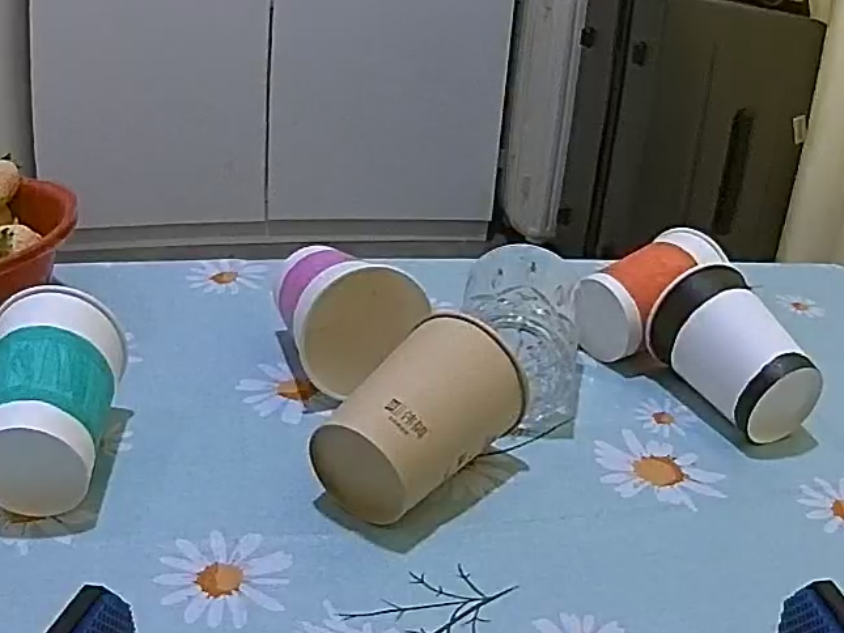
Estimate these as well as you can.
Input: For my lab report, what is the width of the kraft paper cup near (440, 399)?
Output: 5.5 centimetres
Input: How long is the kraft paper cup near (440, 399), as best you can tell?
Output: 10.2 centimetres
